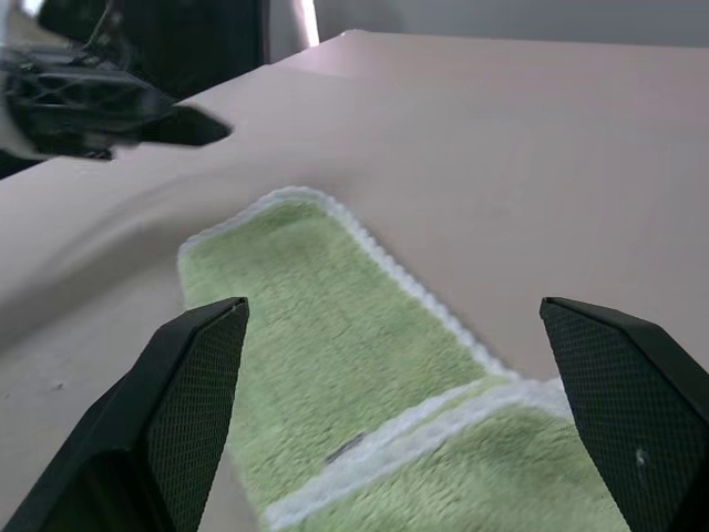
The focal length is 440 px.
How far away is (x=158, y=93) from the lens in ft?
0.754

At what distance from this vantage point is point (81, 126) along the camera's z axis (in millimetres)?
225

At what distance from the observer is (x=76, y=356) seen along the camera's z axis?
0.759ft

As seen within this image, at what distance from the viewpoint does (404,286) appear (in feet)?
0.706

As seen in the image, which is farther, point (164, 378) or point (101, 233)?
point (101, 233)

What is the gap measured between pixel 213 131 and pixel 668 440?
0.826 ft

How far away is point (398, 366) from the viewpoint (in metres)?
0.179

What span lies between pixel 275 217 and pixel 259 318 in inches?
3.53

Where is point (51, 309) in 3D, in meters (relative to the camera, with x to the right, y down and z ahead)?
(-0.187, 0.027, 0.269)

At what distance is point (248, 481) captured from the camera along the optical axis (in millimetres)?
157

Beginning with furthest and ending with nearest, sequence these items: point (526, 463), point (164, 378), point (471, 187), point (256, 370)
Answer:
point (471, 187) → point (256, 370) → point (526, 463) → point (164, 378)

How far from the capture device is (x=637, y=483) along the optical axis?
0.226 feet

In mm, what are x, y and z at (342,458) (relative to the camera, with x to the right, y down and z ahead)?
(-3, 68, 154)

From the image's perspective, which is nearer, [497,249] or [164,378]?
[164,378]

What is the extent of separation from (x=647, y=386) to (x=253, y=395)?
152 millimetres

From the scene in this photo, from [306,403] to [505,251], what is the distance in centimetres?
12.6

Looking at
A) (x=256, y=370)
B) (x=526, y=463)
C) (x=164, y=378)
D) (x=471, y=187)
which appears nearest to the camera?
(x=164, y=378)

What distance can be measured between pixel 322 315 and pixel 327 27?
0.874m

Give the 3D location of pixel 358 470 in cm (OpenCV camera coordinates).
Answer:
(0.3, 7.0, 14.9)

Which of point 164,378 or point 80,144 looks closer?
point 164,378

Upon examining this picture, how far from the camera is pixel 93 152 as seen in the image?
24.6cm

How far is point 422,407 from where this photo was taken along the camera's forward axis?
6.36 inches

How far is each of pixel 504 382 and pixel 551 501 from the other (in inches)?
1.66
